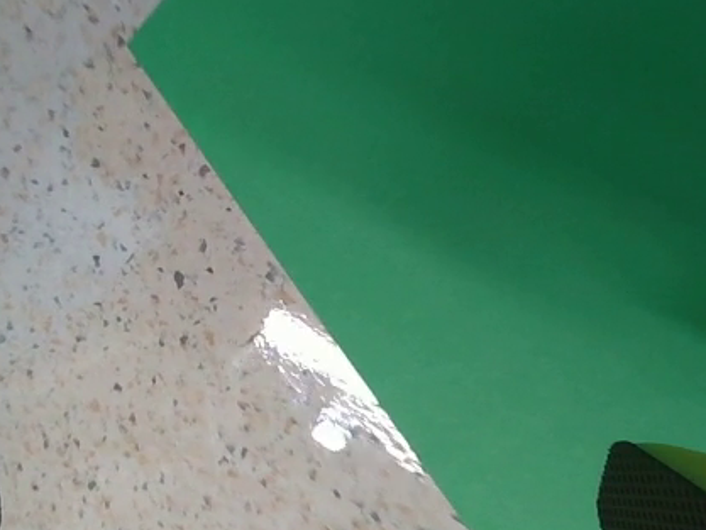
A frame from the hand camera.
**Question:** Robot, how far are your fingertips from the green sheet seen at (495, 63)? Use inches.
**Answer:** 3.2

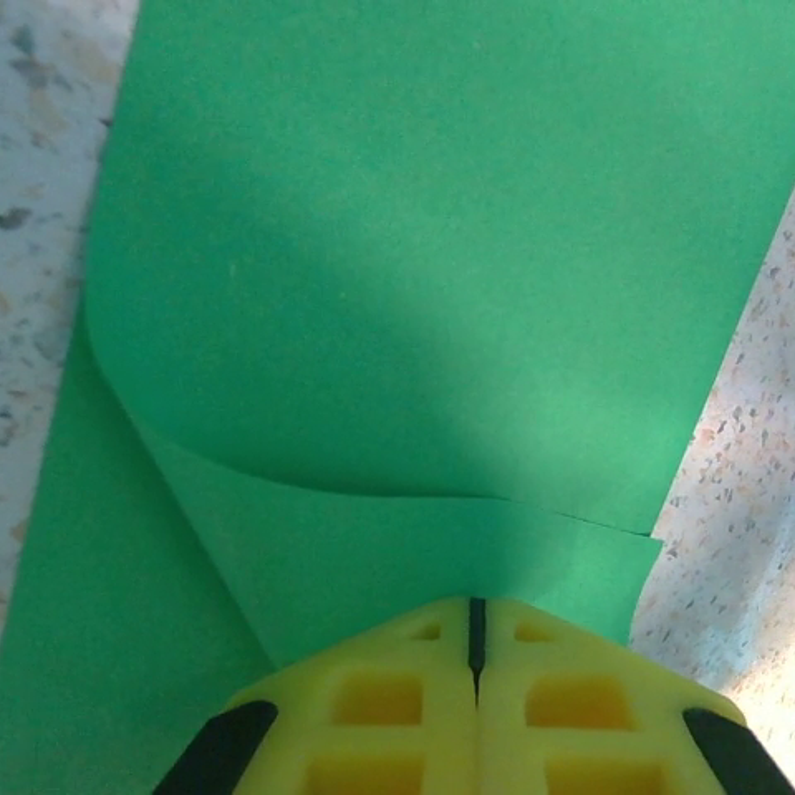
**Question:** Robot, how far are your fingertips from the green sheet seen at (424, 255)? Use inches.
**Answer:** 2.1

